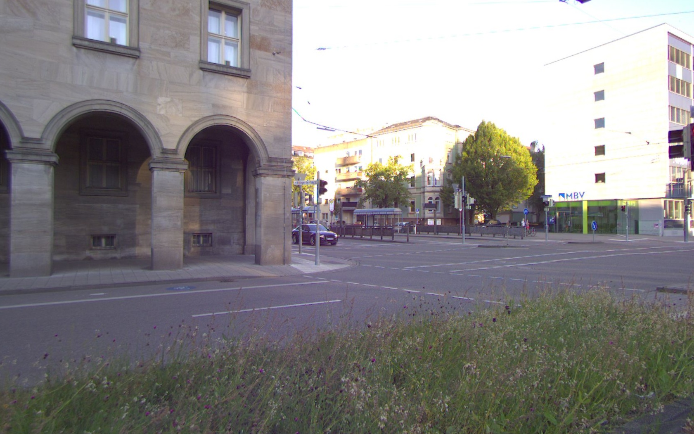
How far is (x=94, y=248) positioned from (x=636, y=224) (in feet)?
178

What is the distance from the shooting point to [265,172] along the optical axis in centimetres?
1467

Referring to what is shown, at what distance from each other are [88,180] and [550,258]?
18216 millimetres

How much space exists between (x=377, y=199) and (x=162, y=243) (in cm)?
5179

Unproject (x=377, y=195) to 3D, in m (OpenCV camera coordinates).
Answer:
(4.43, -3.12, 60.99)

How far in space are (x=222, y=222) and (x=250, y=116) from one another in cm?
507

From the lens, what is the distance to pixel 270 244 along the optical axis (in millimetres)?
14851

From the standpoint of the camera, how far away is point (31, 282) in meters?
9.91

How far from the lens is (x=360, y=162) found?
241 ft

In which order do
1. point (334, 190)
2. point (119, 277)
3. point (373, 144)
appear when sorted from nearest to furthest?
point (119, 277), point (373, 144), point (334, 190)

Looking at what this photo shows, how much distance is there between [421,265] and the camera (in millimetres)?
14934

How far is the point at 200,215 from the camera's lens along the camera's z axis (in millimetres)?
16829

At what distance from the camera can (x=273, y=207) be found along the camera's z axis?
1491 centimetres

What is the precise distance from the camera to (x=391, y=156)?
62635 mm

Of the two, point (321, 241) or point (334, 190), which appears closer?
point (321, 241)

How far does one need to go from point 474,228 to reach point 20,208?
36645 mm

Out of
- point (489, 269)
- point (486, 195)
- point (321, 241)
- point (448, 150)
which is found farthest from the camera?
point (448, 150)

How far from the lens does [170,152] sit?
12.9 m

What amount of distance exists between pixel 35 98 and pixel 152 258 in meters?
5.42

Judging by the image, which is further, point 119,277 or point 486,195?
point 486,195

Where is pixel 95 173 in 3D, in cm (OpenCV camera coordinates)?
(-953, -159, 1504)

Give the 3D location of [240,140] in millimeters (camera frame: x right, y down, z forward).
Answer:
(-4709, -3240, 17740)

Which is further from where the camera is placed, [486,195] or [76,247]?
[486,195]
